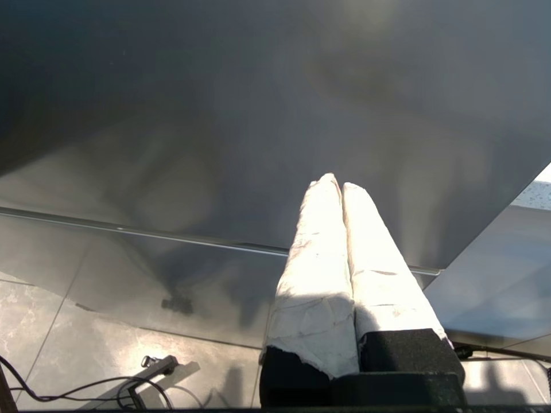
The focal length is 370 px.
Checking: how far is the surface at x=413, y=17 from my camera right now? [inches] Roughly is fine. Approximately 6 inches.
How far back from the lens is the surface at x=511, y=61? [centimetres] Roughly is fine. Depth: 15 centimetres.
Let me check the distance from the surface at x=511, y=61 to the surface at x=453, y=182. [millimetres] approx 86 millimetres
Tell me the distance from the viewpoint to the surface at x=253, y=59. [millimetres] 173 millimetres.
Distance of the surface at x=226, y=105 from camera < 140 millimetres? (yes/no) No.
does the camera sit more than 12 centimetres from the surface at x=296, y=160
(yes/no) Yes.
